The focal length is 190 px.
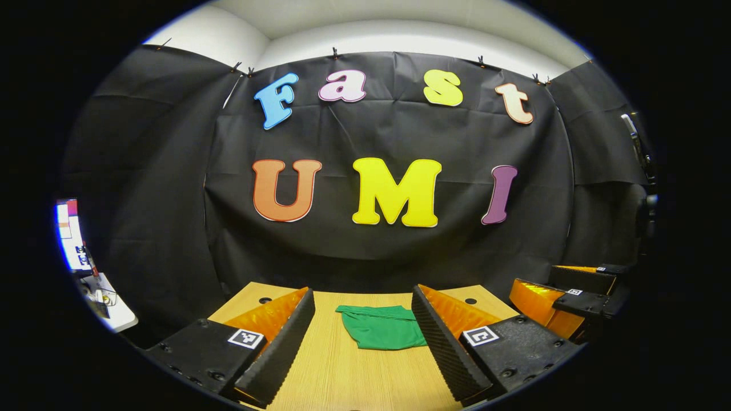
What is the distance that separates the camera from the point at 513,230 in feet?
1.999

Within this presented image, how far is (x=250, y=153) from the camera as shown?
626 millimetres

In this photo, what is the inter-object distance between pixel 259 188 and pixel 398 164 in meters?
0.550

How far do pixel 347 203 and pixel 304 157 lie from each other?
263 mm

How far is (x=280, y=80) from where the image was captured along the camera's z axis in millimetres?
578

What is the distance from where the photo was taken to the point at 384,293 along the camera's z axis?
0.708 meters

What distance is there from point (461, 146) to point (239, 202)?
92.8 centimetres

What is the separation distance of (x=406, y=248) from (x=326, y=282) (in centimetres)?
36.7

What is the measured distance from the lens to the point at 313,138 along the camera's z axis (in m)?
0.644

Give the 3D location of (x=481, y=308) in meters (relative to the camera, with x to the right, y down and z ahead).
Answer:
(0.425, 0.415, 0.470)

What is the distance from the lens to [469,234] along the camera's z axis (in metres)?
0.681

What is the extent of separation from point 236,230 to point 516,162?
4.236 ft

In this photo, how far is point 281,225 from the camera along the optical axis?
0.650 metres

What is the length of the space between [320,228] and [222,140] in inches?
25.50

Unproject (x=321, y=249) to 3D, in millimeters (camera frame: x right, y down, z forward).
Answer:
(-167, 178, 670)

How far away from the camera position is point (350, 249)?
67.7cm

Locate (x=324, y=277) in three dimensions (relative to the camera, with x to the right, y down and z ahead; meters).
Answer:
(-0.168, 0.322, 0.693)

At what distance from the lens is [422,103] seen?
1.943 feet
